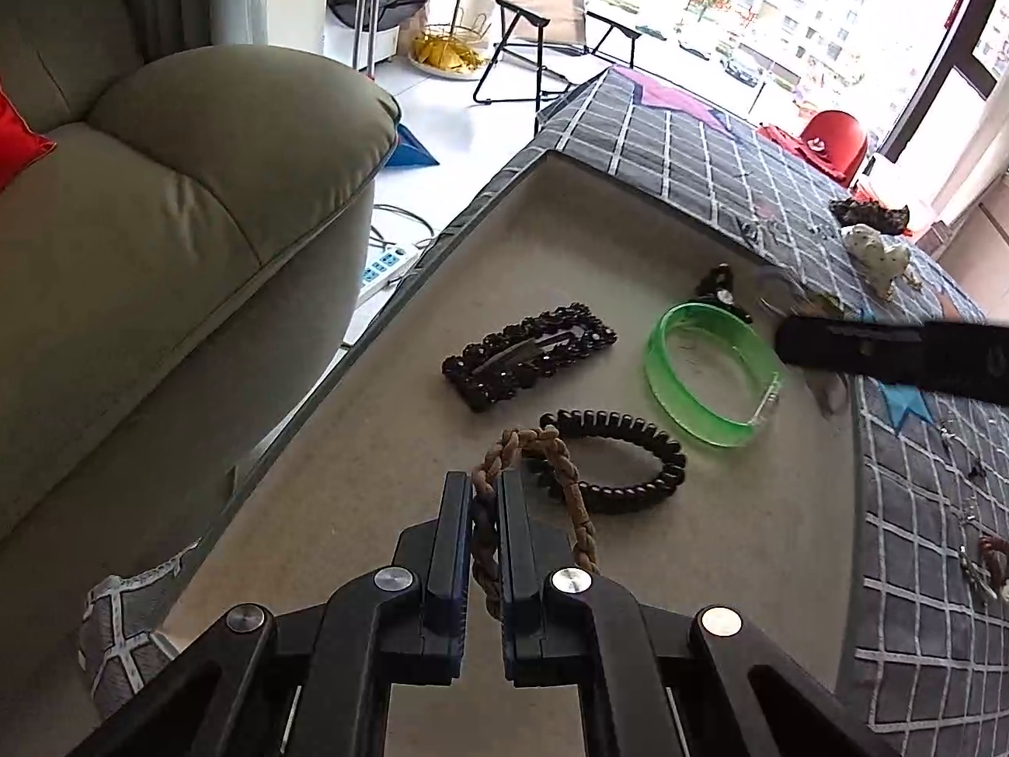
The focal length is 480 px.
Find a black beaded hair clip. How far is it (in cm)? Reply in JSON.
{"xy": [508, 362], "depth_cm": 19.0}
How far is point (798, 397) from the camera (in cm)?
22.4
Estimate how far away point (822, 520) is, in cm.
17.5
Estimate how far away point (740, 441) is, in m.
0.189
